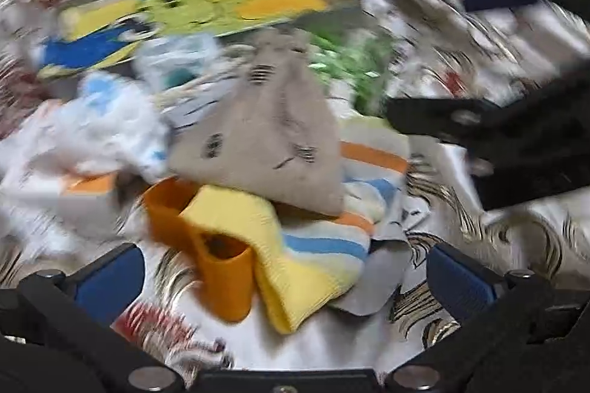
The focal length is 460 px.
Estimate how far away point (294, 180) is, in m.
0.248
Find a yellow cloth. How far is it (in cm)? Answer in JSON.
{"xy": [295, 288], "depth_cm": 21.3}
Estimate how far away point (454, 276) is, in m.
0.116
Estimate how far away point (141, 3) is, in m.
0.582
